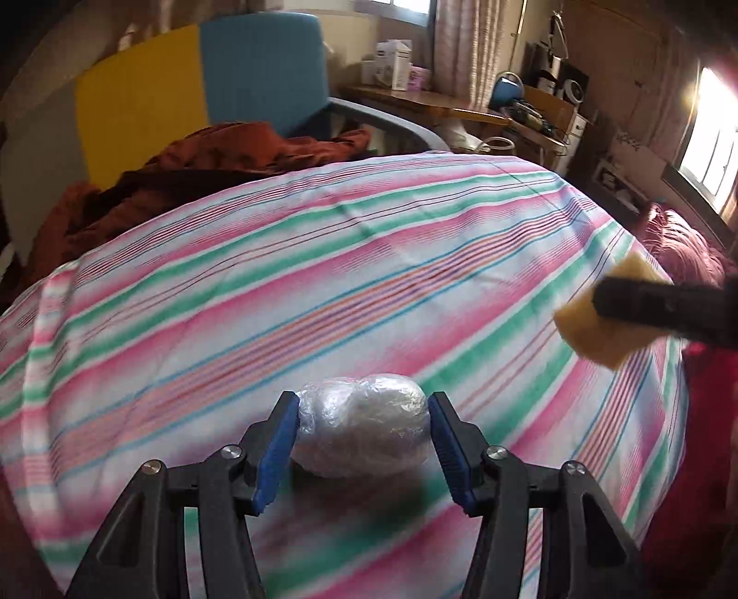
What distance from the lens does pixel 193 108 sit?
1.581ft

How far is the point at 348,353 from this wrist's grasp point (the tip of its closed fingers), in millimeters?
35

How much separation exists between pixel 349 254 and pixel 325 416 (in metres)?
0.139

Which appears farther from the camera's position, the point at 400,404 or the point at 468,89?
the point at 468,89

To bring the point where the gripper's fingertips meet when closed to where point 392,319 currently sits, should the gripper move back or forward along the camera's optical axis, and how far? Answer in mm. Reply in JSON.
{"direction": "forward", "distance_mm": 47}

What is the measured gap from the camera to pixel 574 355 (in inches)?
6.77

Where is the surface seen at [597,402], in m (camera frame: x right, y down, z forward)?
(0.168, 0.057, 0.147)

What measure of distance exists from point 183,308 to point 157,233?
0.396 feet

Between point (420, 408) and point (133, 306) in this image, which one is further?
point (133, 306)

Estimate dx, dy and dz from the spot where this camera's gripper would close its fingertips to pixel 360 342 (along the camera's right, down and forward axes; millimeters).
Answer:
(-1, -23, 35)

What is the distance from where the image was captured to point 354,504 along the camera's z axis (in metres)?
0.110

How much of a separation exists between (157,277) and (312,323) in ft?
0.449

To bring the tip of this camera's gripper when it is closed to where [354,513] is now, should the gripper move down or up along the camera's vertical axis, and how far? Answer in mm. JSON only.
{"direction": "down", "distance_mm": 52}

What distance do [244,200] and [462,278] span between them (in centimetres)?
22.0

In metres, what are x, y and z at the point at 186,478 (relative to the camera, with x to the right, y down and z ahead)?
(-0.052, 0.046, 0.063)

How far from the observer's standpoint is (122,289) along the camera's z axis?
6.68 inches

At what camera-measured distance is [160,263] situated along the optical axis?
0.621 ft

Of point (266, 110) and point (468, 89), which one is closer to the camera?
point (266, 110)

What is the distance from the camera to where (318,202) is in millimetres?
253

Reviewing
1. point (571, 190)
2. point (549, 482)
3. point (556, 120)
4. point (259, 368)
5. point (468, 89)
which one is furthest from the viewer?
point (556, 120)

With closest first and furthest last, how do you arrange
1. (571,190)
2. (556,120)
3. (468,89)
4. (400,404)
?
(400,404)
(571,190)
(468,89)
(556,120)

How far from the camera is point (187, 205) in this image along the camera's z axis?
247mm

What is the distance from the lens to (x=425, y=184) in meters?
0.302

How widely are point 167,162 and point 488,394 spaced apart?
478mm

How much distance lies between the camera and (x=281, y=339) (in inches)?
6.34

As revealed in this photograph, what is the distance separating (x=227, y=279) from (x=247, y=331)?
5.0cm

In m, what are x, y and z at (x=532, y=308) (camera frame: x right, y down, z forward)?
(0.134, -0.011, 0.197)
